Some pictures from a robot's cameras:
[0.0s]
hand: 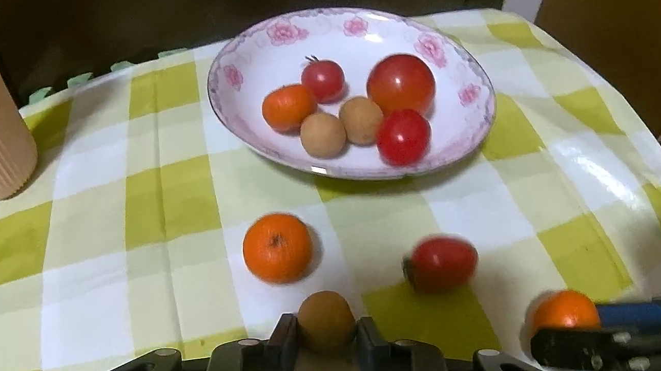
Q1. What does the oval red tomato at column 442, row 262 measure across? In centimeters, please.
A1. 3.6 cm

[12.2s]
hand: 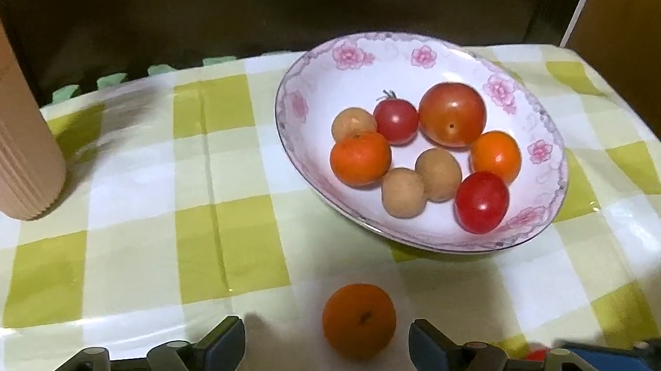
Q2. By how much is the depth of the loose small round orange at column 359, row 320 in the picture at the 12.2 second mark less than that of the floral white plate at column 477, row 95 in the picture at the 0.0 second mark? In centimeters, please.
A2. 7.0 cm

